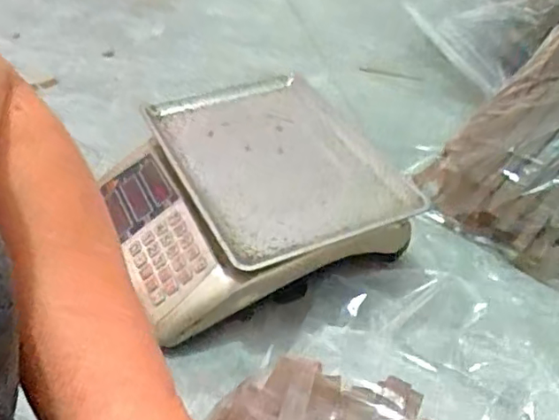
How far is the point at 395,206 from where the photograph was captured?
26.31 inches

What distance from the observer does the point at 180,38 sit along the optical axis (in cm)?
113.6

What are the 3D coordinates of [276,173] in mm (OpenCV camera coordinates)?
(-4, -46, 737)

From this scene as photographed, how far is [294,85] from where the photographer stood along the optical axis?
2.904 feet

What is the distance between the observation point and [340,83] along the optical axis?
1129 mm

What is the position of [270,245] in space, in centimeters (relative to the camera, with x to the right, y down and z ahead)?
(-1.0, 3.8, 63.0)

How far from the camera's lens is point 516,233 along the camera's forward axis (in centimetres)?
75.4

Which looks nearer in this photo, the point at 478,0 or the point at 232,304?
the point at 232,304

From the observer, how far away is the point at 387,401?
0.418 m

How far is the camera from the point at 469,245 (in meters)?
0.790

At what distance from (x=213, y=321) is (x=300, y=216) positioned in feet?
0.495

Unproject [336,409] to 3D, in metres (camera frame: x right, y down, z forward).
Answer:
(0.040, 0.140, 0.414)

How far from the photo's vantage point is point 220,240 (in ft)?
2.067

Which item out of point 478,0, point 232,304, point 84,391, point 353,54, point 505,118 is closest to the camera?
point 84,391

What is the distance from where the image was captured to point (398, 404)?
0.415m

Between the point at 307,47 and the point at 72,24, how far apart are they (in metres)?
0.556

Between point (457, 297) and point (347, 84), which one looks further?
point (347, 84)

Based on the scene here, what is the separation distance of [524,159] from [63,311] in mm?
658

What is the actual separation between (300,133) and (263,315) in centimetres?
24.6

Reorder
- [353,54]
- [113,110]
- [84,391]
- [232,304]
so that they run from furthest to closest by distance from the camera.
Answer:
[353,54] → [113,110] → [232,304] → [84,391]

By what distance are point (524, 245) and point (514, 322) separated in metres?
0.116

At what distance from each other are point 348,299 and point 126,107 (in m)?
0.562

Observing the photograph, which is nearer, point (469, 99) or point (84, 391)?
point (84, 391)
